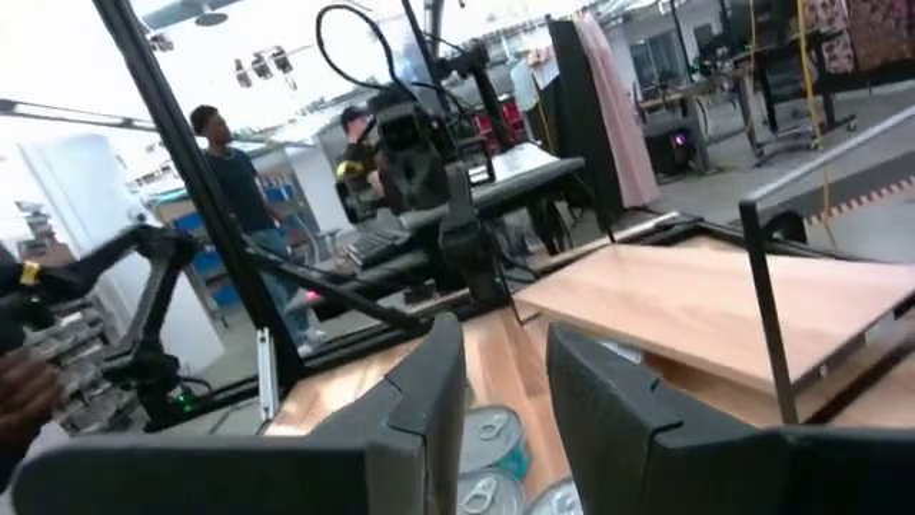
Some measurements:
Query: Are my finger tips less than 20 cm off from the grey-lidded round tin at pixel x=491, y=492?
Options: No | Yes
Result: No
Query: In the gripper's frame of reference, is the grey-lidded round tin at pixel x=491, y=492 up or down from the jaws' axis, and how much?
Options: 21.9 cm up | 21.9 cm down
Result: 21.9 cm down
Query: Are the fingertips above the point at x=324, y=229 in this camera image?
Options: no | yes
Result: no
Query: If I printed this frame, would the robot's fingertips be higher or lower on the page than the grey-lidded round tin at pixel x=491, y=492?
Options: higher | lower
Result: higher
